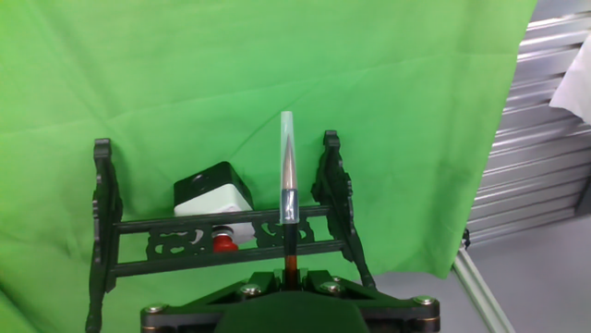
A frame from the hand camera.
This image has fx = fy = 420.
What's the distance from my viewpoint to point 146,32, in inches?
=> 14.1 inches
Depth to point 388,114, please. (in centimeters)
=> 49.2 centimeters
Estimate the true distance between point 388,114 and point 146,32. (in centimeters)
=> 27.7 centimeters
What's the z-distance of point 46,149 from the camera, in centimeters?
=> 41.3 centimeters
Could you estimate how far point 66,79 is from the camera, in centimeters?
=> 36.8 centimeters
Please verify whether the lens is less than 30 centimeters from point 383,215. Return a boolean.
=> false
